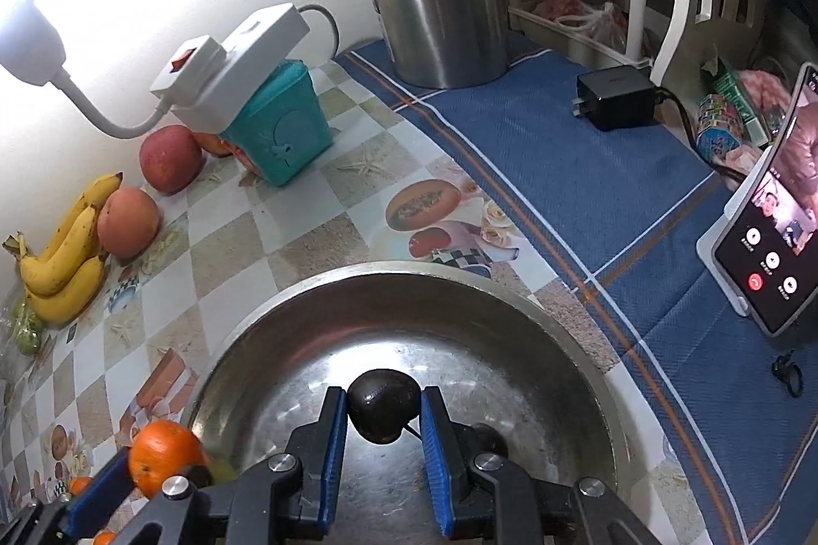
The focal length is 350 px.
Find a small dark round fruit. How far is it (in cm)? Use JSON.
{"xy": [384, 404], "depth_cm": 11.5}
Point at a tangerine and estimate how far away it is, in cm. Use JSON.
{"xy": [162, 454], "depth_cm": 11.4}
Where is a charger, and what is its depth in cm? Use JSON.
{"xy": [617, 99], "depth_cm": 19.1}
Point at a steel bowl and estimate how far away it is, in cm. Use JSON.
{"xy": [514, 357], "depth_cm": 16.5}
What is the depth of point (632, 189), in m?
0.194
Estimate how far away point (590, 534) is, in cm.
5.2
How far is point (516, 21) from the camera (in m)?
0.342
